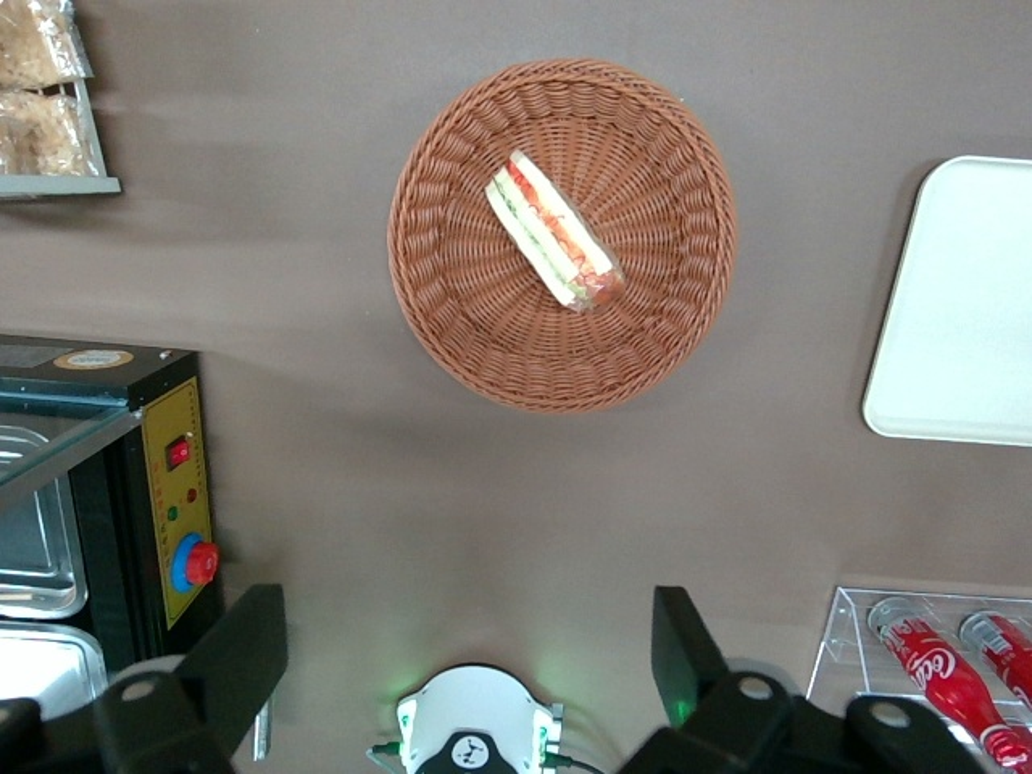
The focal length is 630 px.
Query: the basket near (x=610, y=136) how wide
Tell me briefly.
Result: Probably around 29.0 centimetres.
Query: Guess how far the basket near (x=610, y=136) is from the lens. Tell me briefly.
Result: Roughly 53.8 centimetres from the viewpoint.
